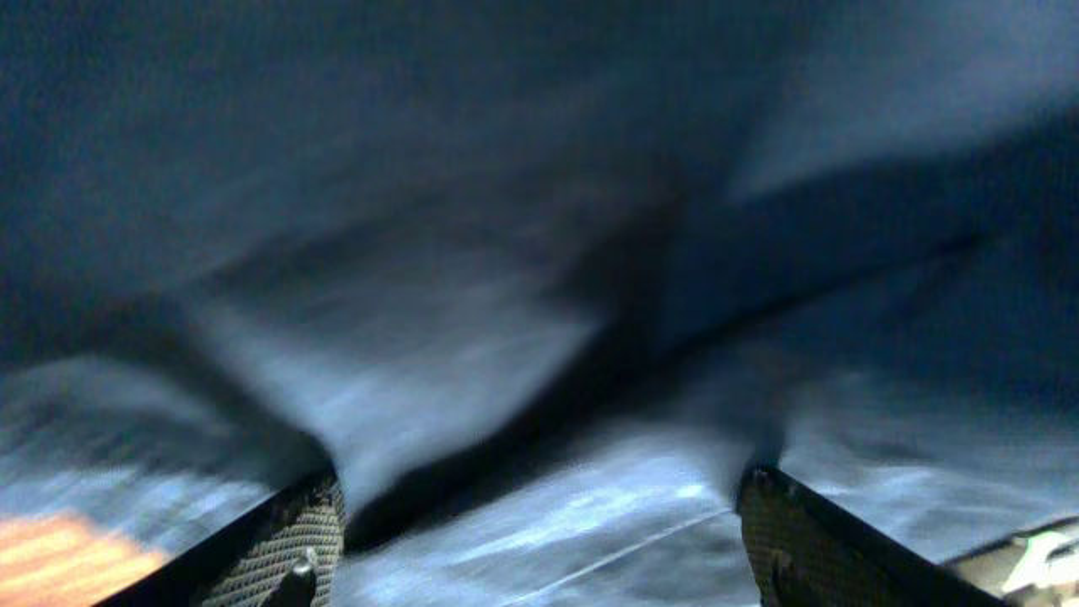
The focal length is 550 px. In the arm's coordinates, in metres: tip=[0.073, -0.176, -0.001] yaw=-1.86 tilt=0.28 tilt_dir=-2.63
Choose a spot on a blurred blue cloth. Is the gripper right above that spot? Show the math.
Blurred blue cloth: at (504, 253)
Spot straight below the gripper: (535, 489)
Offset right in the image ≈ -0.003 m
Offset up in the image ≈ 0.046 m
Image right, in the arm's axes = (cos(yaw), sin(yaw)) = (cos(-1.86), sin(-1.86)) = (-0.285, -0.958)
Image up, in the arm's axes = (-sin(yaw), cos(yaw)) = (0.958, -0.285)
Move = offset right * image right + offset up * image up = -0.003 * (-0.285, -0.958) + 0.046 * (0.958, -0.285) = (0.045, -0.010) m
Goal = tip + move = (0.073, -0.176) + (0.045, -0.010) = (0.118, -0.186) m
Distance to move = sqrt(0.045^2 + (-0.010)^2) = 0.046 m
Lined up (within 0.02 m)? 0.046 >= 0.02, so no
